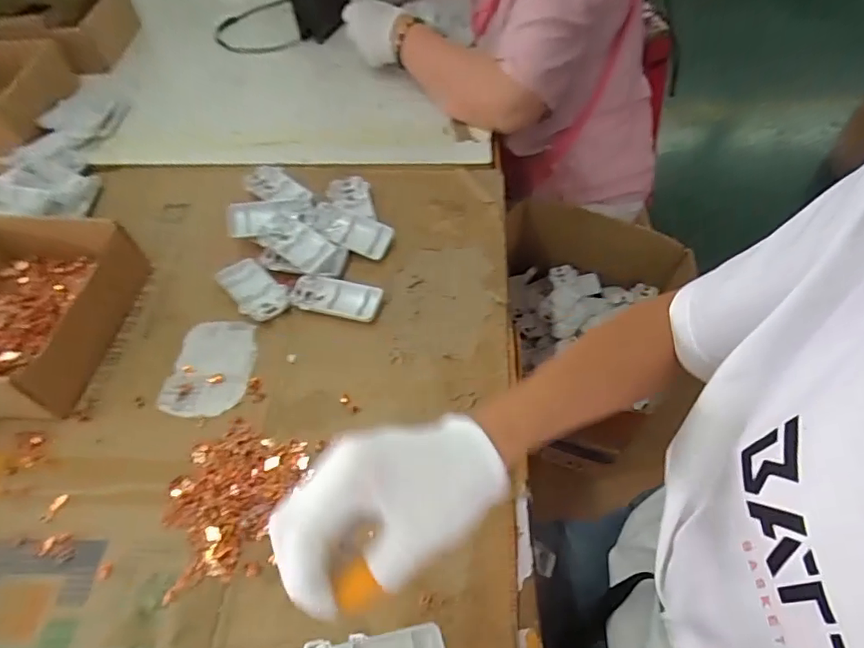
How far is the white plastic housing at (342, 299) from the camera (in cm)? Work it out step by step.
Opposite edges: (292, 288), (381, 307)
Actual size ≈ 10.1 cm
Size in the image = sqrt((381 - 292)^2 + (307 - 288)^2) = 91 px
Focal length ≈ 530 px
Distance = focal length * actual size / size in the image = 530 * 10.1 / 91 = 58.8 cm
